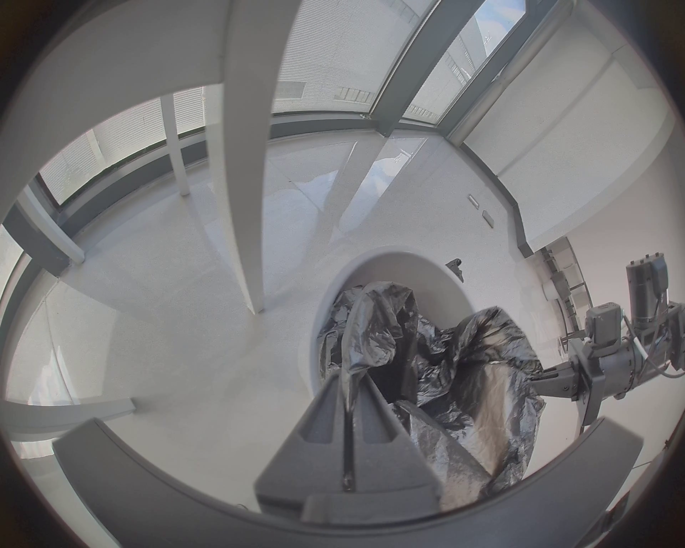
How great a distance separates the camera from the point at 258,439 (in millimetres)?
246

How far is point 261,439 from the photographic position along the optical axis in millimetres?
248
